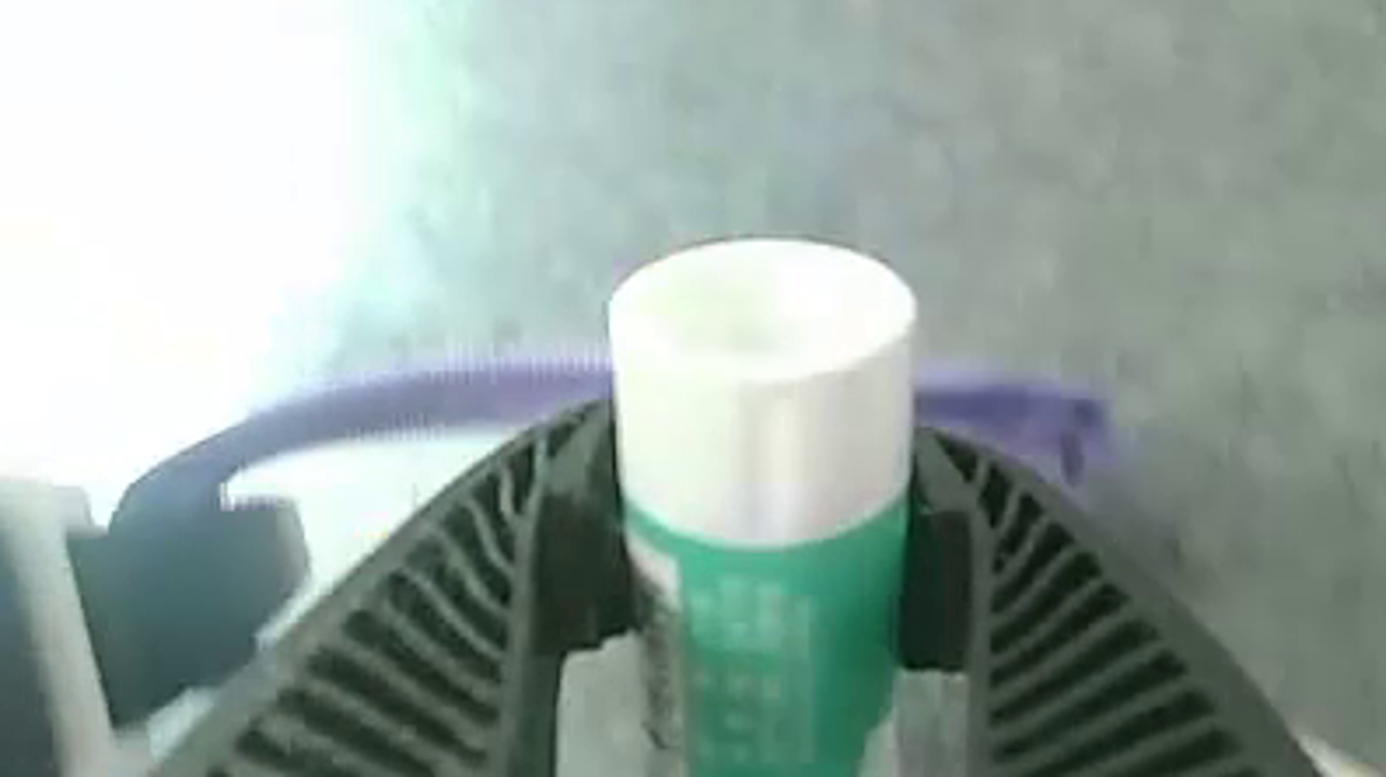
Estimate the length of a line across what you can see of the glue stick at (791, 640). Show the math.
Physical size: about 2.0 cm
Edge pixels: (642, 640), (897, 640)
Size in the image = 897 - 642 = 255 px
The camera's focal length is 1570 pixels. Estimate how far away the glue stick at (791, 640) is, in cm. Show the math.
Depth = focal length * physical size / size in the image = 1570 * 2.0 / 255 = 12.3 cm
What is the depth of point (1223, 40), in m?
0.47
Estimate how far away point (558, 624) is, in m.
0.12
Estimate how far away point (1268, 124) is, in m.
0.45
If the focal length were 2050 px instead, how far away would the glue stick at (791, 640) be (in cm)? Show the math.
Depth = focal length * physical size / size in the image = 2050 * 2.0 / 255 = 16.1 cm
